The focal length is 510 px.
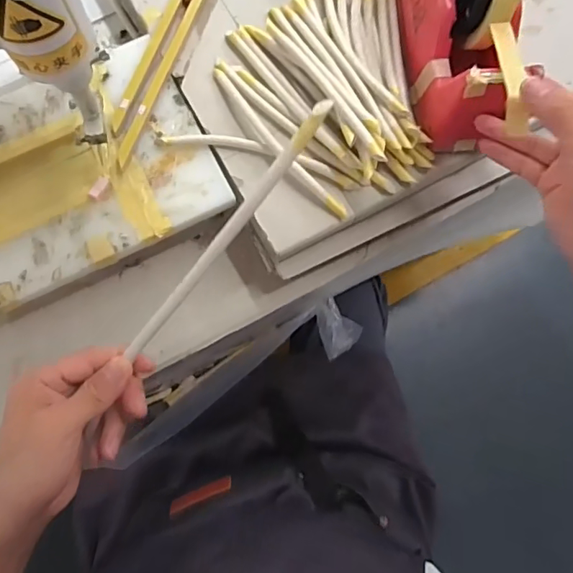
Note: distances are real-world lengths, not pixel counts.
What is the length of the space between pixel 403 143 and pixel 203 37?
0.224 metres

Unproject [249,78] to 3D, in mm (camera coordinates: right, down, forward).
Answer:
(-35, -199, 468)

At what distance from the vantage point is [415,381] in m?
1.360

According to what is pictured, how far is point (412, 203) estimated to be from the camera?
1.608 ft

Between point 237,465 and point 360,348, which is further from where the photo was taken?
point 360,348

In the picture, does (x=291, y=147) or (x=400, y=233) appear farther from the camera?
(x=400, y=233)

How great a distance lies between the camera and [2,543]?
0.327 m

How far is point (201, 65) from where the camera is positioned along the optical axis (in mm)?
475

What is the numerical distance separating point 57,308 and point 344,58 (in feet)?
1.180

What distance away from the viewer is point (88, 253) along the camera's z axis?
1.419 ft

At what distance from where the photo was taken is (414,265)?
1.275 m

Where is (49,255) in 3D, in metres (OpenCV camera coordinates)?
(-0.209, -0.028, 0.431)

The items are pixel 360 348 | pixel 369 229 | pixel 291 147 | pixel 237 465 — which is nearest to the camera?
pixel 291 147

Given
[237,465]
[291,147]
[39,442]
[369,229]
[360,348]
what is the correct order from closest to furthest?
[291,147] < [39,442] < [369,229] < [237,465] < [360,348]

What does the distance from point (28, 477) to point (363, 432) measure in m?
0.419

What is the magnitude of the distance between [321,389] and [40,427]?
1.403 feet

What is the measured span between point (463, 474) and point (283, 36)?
1143 millimetres

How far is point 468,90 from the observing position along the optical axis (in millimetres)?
394

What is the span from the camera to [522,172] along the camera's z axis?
1.385 ft

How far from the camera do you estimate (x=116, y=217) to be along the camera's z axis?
17.42 inches

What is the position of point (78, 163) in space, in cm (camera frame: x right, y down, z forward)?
(-19.0, -11.2, 44.3)

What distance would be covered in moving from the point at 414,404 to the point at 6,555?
114.9 centimetres
